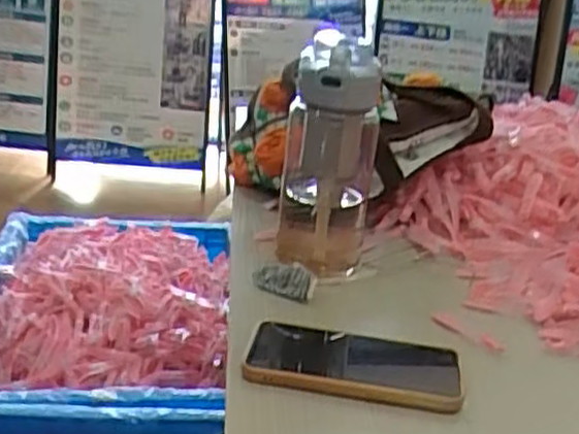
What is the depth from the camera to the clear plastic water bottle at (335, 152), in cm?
70.7
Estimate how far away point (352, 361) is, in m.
0.56
